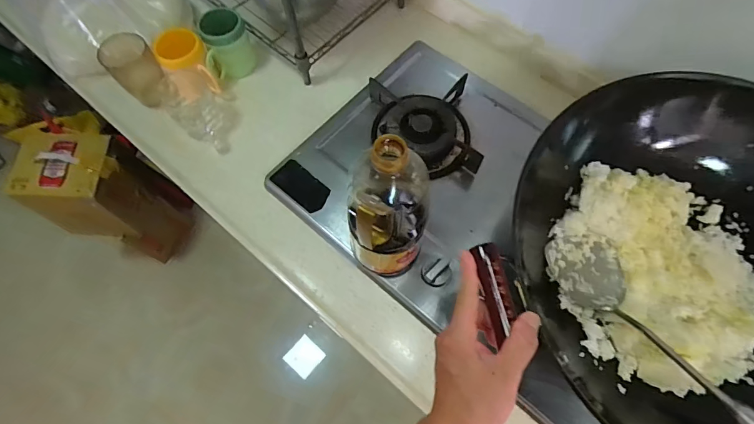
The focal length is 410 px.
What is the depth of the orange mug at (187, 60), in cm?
75.4
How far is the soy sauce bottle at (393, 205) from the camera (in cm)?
50.6
